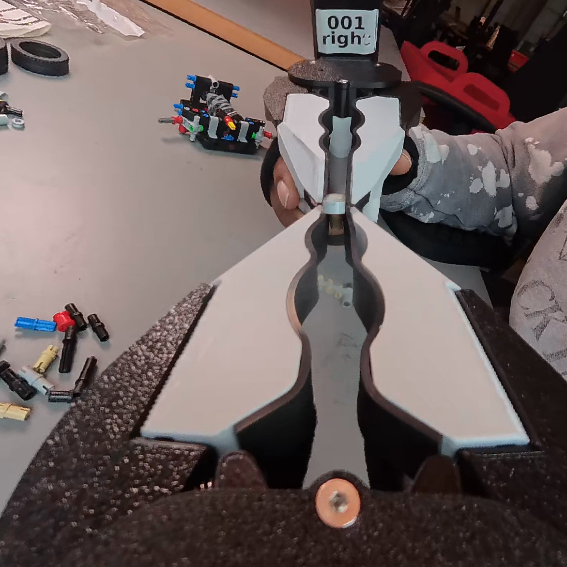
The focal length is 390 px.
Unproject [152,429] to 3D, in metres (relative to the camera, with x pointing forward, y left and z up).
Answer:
(0.071, 0.021, -0.023)

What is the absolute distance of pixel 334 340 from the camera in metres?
0.271

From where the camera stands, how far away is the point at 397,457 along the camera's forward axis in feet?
0.242

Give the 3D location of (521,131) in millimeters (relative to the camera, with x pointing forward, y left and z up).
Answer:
(367, -253, 161)

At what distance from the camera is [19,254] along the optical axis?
0.241 meters

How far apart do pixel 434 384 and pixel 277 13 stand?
3.123 feet

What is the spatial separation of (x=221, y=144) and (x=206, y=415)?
0.356 metres

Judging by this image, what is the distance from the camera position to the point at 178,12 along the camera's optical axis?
0.630m

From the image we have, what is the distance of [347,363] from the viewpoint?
260 mm

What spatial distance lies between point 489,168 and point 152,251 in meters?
0.319

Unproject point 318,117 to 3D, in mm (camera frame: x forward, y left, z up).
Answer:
(195, -20, 87)

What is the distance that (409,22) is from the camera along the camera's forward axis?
9.826ft

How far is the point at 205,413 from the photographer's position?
0.072m

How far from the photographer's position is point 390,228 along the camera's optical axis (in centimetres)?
40.3

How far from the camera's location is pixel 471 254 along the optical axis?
39.7cm
